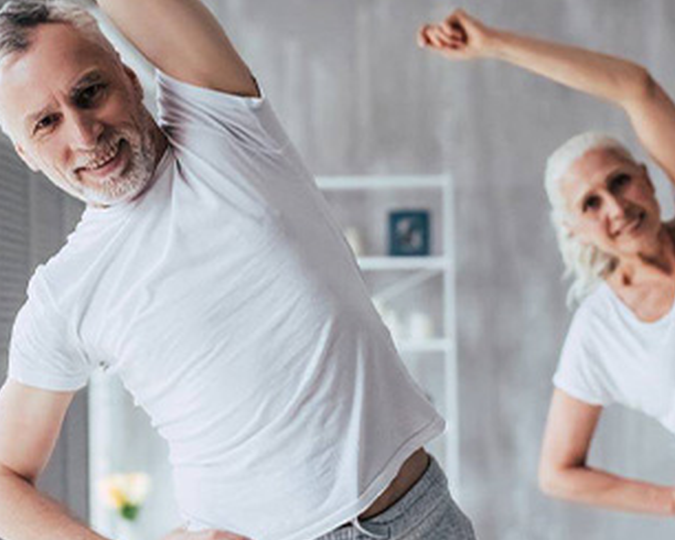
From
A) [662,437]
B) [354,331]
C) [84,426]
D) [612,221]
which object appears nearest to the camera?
[354,331]

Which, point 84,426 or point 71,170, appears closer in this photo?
point 71,170

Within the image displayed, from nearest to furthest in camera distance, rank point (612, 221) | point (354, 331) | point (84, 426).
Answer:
point (354, 331) < point (612, 221) < point (84, 426)

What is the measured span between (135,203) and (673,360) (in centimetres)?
132

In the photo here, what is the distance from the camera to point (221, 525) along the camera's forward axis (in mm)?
1593

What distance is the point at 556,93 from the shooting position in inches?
265

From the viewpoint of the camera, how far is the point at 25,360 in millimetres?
1654

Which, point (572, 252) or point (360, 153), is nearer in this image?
point (572, 252)

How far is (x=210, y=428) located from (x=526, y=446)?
17.2ft

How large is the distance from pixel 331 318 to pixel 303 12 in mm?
5385

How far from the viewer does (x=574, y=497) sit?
9.52 ft

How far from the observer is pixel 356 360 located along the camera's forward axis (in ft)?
5.04

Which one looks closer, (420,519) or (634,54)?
(420,519)

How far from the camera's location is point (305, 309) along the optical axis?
152 centimetres

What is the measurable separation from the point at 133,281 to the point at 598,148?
1.32 metres

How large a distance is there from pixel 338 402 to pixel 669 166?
1202mm

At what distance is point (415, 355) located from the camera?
267 inches

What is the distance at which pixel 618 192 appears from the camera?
8.69 feet

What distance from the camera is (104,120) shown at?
1538 millimetres

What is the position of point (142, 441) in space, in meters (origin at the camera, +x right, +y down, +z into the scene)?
(-0.90, 0.79, 6.81)

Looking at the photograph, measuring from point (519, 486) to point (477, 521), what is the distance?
24cm

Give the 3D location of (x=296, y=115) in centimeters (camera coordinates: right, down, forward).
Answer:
(-19, -71, 672)

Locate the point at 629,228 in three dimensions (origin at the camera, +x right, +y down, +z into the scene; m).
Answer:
(0.52, -0.07, 2.64)
